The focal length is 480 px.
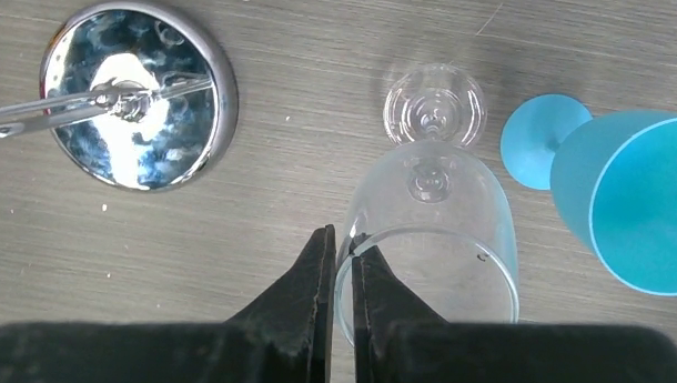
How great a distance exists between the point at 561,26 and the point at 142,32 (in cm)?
30.4

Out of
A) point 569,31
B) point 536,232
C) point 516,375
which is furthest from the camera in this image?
point 536,232

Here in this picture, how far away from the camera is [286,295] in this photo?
9.3cm

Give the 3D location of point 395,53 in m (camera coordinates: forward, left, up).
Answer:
(0.359, -0.043, 0.104)

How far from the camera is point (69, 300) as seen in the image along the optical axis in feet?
1.425

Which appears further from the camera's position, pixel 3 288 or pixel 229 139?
pixel 3 288

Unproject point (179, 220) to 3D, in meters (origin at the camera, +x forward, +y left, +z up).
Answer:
(0.407, 0.133, -0.024)

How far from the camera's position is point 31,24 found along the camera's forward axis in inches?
14.54

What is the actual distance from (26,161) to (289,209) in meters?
0.220

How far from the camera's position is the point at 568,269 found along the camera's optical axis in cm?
39.9

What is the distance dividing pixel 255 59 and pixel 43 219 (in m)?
0.230

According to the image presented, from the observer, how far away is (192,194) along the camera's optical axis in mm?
400

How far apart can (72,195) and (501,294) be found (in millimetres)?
379

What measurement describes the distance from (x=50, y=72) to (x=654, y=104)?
1.493ft

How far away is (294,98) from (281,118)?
1.9cm

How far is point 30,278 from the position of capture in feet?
1.412

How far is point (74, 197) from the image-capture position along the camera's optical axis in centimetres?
40.7

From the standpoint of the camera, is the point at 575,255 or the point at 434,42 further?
the point at 575,255

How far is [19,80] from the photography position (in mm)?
382

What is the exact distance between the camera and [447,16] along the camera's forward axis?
349mm

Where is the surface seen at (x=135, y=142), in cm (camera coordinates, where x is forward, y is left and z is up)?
(36.7, 15.3, 3.7)

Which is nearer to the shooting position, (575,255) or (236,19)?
(236,19)

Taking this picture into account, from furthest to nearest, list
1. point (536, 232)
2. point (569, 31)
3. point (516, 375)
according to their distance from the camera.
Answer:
point (536, 232) → point (569, 31) → point (516, 375)
